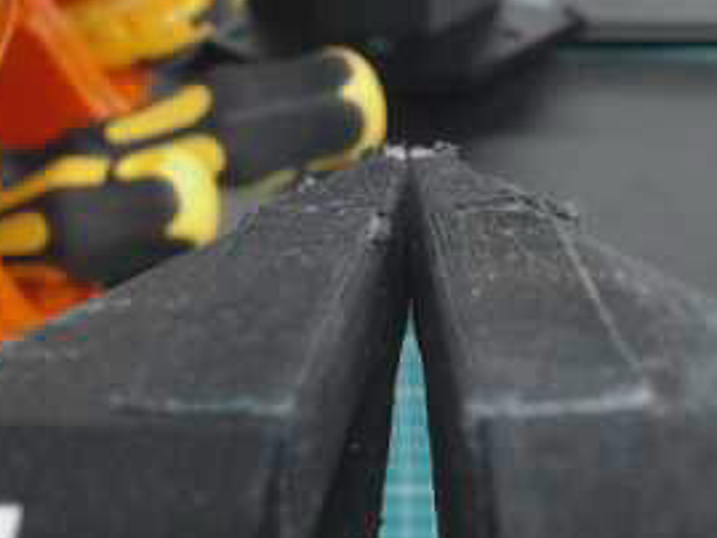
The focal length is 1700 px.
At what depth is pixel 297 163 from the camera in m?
0.412

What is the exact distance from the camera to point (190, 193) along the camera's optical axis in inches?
15.13

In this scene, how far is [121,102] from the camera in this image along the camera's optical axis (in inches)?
17.39

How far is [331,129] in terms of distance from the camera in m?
0.405

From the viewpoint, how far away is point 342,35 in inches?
30.89

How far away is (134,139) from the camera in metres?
0.403

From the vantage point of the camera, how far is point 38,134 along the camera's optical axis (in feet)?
1.388

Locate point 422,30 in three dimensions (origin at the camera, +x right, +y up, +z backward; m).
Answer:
(0.030, 0.111, -0.786)

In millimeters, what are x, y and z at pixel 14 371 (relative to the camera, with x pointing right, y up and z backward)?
(-15, -4, -74)

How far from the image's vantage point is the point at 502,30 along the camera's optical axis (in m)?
0.796

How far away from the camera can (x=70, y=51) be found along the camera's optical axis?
421 millimetres
